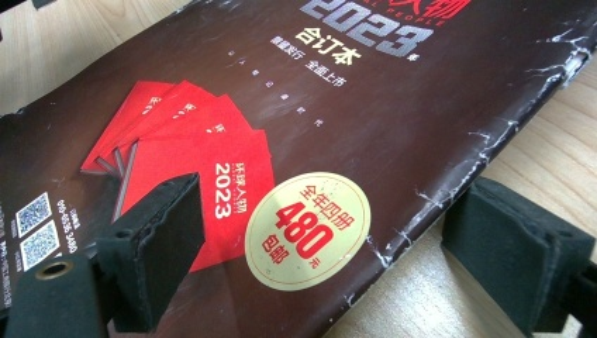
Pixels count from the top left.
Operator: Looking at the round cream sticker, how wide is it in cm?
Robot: 4.6
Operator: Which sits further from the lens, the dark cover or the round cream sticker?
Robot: dark cover
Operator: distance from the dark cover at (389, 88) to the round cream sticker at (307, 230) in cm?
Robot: 7.1
